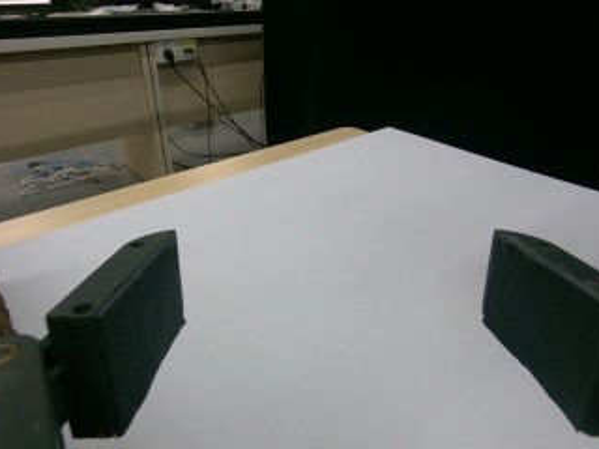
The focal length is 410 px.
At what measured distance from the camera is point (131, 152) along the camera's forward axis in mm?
2094

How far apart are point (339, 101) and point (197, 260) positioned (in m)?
1.263

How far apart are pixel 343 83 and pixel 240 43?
59.9cm

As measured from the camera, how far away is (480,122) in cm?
104.1

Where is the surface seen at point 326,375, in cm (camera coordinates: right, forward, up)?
(1.8, 27.3, -10.1)

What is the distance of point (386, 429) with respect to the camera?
24.0cm

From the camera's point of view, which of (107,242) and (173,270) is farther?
(107,242)

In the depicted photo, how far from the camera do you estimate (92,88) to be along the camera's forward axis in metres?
1.552

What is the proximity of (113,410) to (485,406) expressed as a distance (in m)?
0.252

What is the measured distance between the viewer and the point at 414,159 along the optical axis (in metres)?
0.602

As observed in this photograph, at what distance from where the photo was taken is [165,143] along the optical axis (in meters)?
1.812

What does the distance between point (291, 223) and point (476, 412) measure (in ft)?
0.825

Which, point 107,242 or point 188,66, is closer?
point 107,242

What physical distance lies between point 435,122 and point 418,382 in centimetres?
103.0

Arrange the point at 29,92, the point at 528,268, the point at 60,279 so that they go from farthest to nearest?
the point at 29,92
the point at 60,279
the point at 528,268

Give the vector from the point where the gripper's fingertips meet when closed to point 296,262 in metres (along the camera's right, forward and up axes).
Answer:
(-0.013, 0.266, -0.028)

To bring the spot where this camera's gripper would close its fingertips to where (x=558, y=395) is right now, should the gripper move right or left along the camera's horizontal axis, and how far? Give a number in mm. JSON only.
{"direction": "right", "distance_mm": 41}

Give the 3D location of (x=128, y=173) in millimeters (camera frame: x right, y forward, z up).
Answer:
(-925, 2194, 279)

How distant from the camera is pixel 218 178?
589mm

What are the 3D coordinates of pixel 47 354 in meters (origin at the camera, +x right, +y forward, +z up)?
(-0.041, 0.066, -0.021)

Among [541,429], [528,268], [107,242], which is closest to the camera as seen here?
[528,268]

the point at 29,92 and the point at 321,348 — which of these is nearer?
the point at 321,348

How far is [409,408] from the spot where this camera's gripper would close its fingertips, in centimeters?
18.6

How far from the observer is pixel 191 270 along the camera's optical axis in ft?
1.197

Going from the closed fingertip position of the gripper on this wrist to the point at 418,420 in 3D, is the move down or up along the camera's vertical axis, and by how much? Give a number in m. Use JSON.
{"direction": "down", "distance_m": 0.112}

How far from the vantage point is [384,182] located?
532 millimetres

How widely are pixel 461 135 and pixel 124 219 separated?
94.4 cm
